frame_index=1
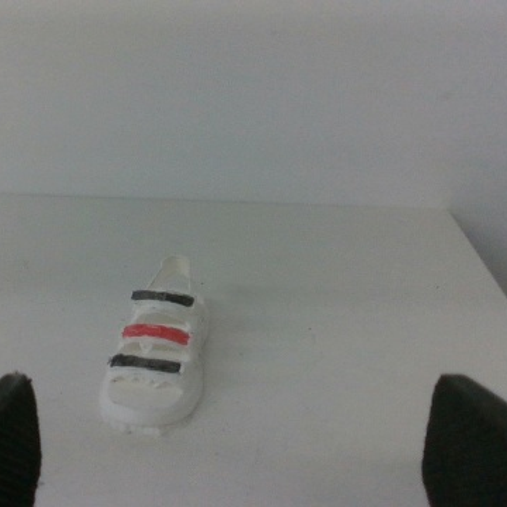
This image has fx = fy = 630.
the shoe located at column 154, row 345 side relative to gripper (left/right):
Left.
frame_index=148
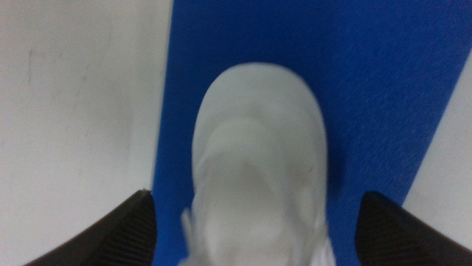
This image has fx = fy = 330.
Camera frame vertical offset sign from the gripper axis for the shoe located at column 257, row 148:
Up.
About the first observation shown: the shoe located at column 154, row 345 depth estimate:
14.7 inches.
